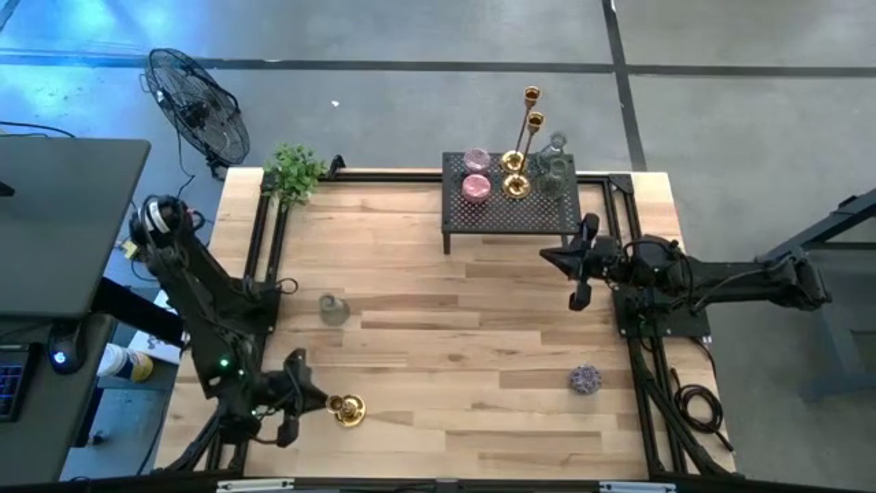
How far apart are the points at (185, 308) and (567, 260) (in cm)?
66.6
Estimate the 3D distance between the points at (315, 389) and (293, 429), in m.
0.101
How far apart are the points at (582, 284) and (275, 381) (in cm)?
58.4
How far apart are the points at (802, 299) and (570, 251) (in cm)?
41.7
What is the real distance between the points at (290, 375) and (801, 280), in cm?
95.5
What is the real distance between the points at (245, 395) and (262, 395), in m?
0.049
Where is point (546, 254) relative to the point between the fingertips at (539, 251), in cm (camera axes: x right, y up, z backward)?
1.1, -0.5, 1.0
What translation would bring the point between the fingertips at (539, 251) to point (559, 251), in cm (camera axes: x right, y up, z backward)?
3.4, 0.0, 1.2
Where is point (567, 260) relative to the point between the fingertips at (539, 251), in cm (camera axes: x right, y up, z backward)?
4.6, -1.8, 2.4
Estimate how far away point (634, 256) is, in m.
0.776
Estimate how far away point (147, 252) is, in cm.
67.4
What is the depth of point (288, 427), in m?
0.758
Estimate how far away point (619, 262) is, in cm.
81.2
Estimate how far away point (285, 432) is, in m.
0.754
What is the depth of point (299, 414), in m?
0.804
